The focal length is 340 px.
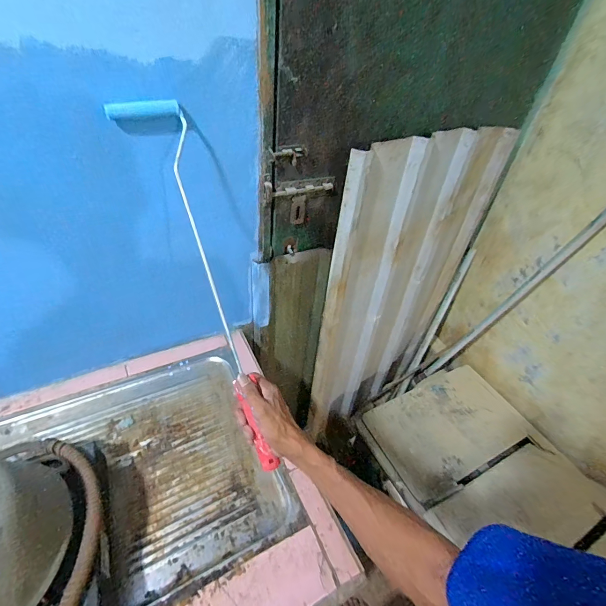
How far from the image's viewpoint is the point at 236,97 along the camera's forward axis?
579 millimetres

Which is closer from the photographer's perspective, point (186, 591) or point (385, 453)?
point (186, 591)

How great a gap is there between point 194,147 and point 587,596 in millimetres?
734

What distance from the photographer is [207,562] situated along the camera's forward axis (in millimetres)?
567

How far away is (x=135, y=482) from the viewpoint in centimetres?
64.9

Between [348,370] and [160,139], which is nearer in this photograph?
[160,139]

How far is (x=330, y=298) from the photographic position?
928mm

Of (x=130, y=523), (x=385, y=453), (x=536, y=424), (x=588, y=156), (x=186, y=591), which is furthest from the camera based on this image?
(x=536, y=424)

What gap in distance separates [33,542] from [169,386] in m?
0.38

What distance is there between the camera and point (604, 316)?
107.2 centimetres

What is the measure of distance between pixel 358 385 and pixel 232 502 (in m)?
0.85

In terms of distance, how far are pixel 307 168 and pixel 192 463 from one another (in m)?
0.66

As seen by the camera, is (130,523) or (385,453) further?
(385,453)

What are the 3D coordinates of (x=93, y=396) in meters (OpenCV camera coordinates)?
(-0.476, 0.212, 0.769)

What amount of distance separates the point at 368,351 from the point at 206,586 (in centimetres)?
90.1

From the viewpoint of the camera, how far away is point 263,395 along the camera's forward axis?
495 mm

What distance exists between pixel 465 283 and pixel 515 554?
1166 millimetres

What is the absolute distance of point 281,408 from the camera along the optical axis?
1.591 ft

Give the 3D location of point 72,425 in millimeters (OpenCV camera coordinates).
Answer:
(-487, 259, 715)

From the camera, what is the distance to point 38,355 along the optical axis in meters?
0.75

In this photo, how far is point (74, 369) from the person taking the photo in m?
0.79

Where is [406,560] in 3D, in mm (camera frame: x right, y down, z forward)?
(117, 292, 383)

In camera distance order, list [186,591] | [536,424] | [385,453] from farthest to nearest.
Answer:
[536,424] > [385,453] > [186,591]
